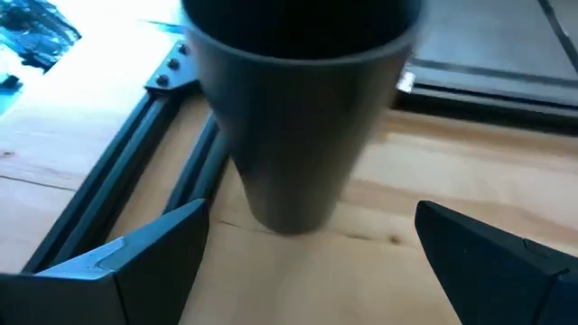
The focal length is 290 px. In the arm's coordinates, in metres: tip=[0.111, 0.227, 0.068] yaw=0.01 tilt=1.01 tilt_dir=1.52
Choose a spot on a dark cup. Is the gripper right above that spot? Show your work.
Dark cup: pixel (298, 107)
Where the gripper would land: (297, 276)
Offset right in the image ≈ -0.012 m
Offset up in the image ≈ 0.010 m
Image right, in the arm's axes = (cos(yaw), sin(yaw)) = (cos(0.01), sin(0.01)) = (1.000, 0.010)
Image up, in the arm's axes = (-sin(yaw), cos(yaw)) = (-0.010, 1.000)
Move = offset right × image right + offset up × image up = -0.012 × (1.000, 0.010) + 0.010 × (-0.010, 1.000) = (-0.012, 0.010) m
Target = tip + move = (0.111, 0.227) + (-0.012, 0.010) = (0.099, 0.237) m
Length of the move = √((-0.012)² + 0.010²) = 0.016 m
Lined up (within 0.02 m)? 0.016 < 0.02, so yes
